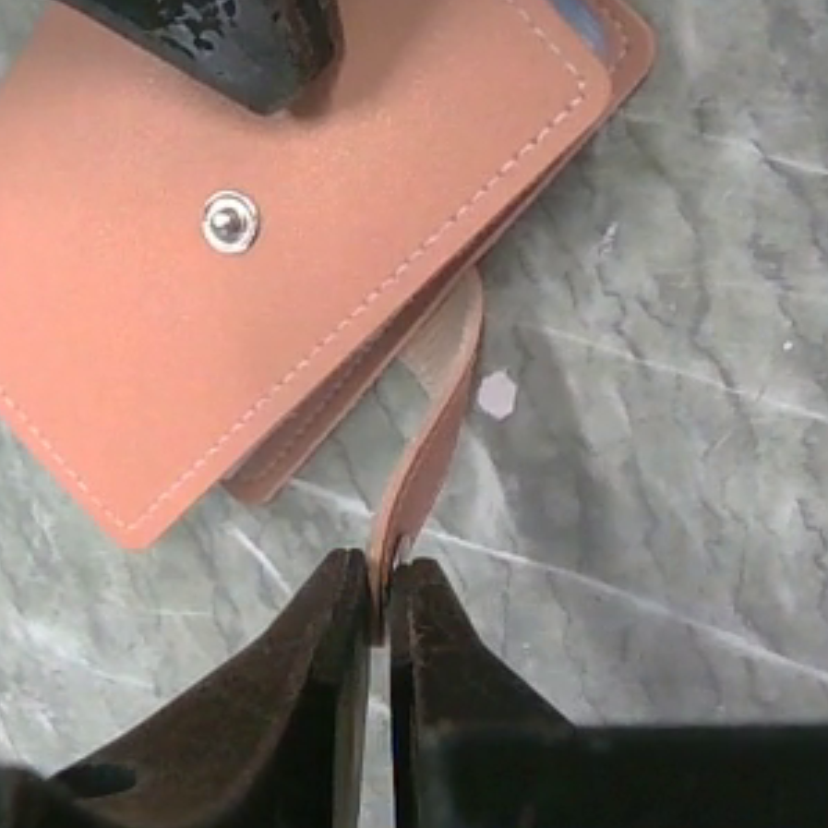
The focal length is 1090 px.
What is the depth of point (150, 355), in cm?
16.2
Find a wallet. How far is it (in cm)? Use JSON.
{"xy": [167, 275], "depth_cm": 15.8}
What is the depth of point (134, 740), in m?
0.086
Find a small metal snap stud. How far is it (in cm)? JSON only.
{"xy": [228, 220], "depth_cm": 15.4}
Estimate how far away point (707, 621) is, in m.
0.178
